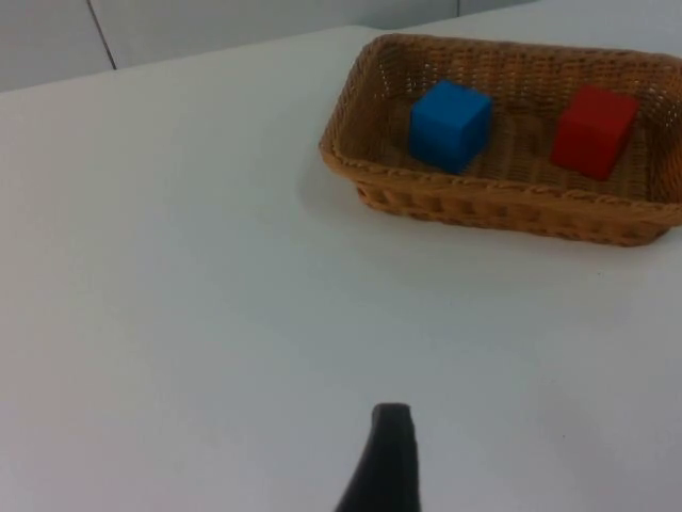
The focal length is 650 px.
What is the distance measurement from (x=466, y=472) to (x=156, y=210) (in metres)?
0.342

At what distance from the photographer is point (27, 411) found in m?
0.454

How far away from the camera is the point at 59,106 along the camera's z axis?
68.5 centimetres

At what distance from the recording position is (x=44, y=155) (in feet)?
2.081

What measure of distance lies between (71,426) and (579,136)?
0.434 m

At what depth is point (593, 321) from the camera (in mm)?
471

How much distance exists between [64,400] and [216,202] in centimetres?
20.8

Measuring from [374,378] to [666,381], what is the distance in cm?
19.3

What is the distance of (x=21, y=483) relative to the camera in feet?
1.379

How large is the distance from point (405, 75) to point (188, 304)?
0.297 metres

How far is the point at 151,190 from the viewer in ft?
1.943

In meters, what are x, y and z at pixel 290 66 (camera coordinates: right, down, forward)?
(-0.059, -0.216, 0.704)

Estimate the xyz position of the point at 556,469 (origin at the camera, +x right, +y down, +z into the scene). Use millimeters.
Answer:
(129, 124, 404)

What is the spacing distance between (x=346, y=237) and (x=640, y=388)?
0.244 metres

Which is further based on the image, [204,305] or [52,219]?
[52,219]

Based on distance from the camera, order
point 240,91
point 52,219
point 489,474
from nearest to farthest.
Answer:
point 489,474
point 52,219
point 240,91

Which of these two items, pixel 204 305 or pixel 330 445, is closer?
pixel 330 445

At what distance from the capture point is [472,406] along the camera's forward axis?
434 mm

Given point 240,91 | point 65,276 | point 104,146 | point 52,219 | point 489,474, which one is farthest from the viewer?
point 240,91

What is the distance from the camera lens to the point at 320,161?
603mm

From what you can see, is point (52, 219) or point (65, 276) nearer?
point (65, 276)

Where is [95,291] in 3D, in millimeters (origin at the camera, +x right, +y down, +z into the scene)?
(-198, 19, 519)

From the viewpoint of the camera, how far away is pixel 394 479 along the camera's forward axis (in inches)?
3.52
